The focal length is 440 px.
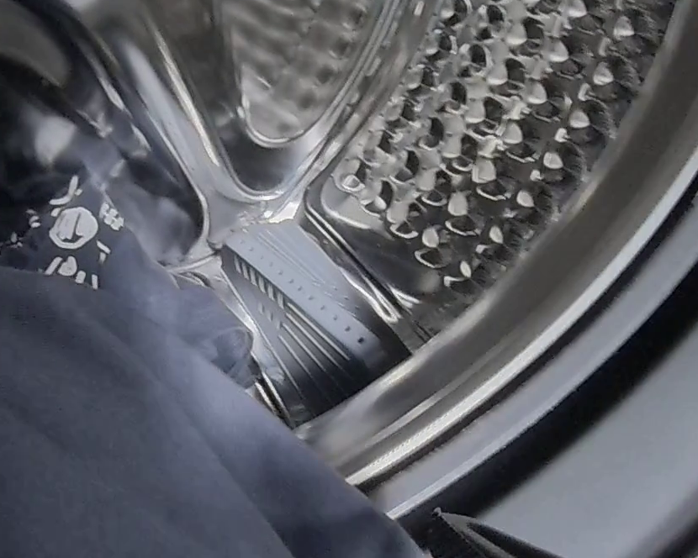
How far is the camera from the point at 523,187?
257 millimetres

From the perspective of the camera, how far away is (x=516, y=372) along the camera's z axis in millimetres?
138

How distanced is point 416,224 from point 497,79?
10.6cm

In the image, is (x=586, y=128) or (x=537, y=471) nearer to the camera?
(x=537, y=471)

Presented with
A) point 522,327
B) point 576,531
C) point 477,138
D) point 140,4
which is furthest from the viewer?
point 477,138

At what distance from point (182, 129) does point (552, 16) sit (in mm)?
231

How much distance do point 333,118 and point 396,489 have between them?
0.276 m

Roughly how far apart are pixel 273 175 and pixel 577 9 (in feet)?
0.750

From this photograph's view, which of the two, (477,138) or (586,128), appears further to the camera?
(477,138)

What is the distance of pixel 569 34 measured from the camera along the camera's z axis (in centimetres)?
23.0

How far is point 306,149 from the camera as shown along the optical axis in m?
0.336

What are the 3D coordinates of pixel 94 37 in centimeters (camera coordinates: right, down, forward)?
(-11.8, -12.5, 17.7)

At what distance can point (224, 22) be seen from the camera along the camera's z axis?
223mm

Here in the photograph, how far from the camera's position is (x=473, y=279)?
0.875ft

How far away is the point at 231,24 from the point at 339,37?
0.092 metres

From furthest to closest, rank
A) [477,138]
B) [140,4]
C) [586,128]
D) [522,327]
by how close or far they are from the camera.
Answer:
[477,138] → [586,128] → [140,4] → [522,327]

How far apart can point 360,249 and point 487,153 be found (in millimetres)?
106

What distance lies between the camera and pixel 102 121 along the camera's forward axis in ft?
0.700

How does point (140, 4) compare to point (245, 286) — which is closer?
point (140, 4)

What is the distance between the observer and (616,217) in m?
0.140

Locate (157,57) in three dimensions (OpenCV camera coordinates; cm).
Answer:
(-9.7, -12.4, 20.8)

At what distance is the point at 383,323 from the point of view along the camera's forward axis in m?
0.246

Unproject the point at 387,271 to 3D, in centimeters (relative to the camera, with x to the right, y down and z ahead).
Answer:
(2.6, -0.5, 30.1)
